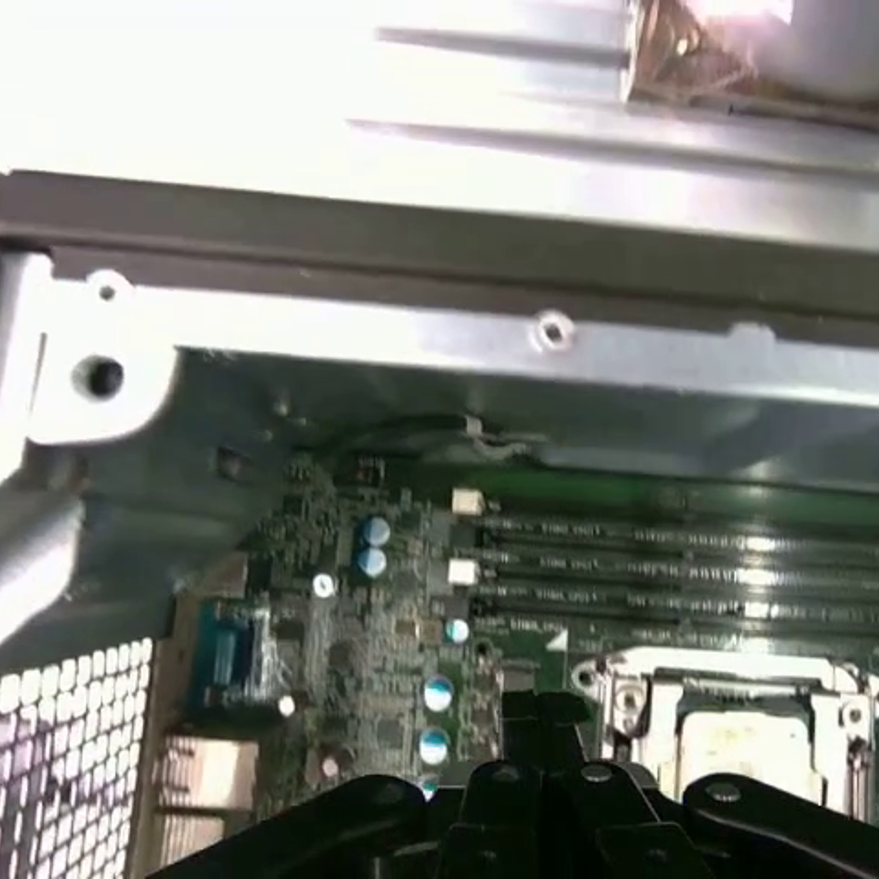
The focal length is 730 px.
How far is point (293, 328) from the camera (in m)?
0.081
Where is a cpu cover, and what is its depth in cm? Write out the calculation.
Position in the image: (735, 665)
Opposite edges: (601, 712), (874, 741)
Apparent size = sqrt((874 - 601)^2 + (741 - 712)^2) = 275 px
Real size ≈ 8.4 cm
Depth = focal length * real size / apparent size = 730 * 8.4 / 275 = 22.3 cm
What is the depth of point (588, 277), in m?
0.083
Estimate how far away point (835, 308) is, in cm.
8.3
